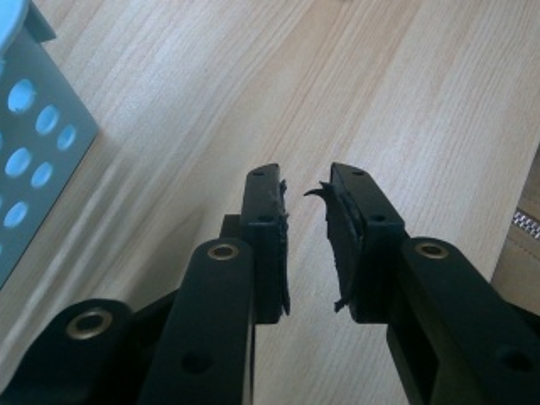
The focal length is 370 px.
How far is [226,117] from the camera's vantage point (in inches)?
6.24

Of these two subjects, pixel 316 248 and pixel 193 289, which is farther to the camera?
pixel 316 248

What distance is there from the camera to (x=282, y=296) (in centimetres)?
8.9

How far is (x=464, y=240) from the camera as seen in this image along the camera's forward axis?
0.524 ft

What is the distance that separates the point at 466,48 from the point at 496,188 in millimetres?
72

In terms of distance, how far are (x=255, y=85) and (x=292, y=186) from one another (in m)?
0.049

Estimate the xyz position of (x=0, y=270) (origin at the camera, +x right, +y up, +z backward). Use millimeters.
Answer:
(-93, -24, -129)

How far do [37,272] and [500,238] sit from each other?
0.632 ft

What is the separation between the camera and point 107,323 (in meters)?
0.062

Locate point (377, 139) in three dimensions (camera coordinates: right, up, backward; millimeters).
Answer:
(49, 29, -164)

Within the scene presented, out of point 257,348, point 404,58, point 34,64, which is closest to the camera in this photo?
point 34,64

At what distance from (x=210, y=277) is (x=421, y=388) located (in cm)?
4.4

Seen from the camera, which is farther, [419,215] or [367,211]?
[419,215]

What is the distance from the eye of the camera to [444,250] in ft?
0.245

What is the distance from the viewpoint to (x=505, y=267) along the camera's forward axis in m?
0.168

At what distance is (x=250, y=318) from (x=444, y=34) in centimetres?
18.1

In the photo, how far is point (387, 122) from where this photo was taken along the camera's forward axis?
16.7 centimetres

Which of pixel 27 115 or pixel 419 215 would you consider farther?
pixel 419 215

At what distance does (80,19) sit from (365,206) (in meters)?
0.151

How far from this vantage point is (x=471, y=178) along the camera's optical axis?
166 mm

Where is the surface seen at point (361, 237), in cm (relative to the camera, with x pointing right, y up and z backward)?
(2.1, -0.8, -8.2)

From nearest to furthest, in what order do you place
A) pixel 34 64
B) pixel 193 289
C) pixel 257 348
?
pixel 193 289, pixel 34 64, pixel 257 348

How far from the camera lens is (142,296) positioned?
14.1 centimetres
